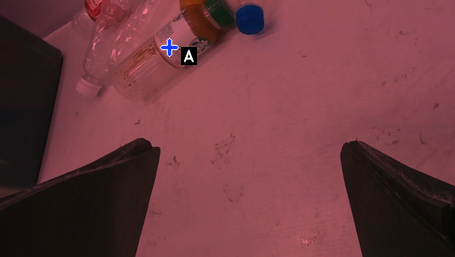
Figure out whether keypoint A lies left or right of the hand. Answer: left
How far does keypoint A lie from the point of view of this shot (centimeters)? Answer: 38.9 cm
